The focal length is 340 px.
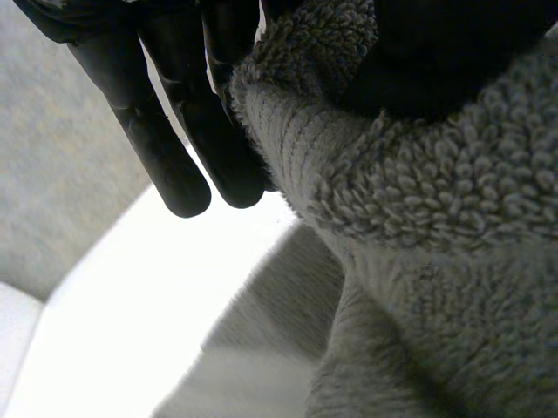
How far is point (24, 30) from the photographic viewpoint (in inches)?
20.52

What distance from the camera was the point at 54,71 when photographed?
1.802ft

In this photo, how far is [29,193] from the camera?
1.907 ft

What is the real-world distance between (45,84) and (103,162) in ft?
0.48

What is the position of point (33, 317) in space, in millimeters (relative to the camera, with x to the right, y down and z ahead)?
(-409, 176, 563)

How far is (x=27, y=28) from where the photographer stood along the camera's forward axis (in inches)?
20.54

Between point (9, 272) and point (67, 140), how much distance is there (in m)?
0.26

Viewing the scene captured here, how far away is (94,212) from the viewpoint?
63.3 cm

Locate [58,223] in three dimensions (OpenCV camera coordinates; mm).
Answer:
(-399, 21, 613)

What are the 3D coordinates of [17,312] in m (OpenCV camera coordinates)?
(-0.424, 0.163, 0.549)

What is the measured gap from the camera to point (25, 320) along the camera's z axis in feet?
1.78

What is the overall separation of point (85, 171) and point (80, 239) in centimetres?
13.0

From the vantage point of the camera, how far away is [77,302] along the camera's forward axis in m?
0.49

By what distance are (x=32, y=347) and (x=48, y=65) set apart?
0.44m

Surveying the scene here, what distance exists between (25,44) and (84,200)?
0.26 metres

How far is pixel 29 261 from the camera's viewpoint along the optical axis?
0.61 m

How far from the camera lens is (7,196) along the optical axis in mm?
570

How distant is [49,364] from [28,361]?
0.07 meters
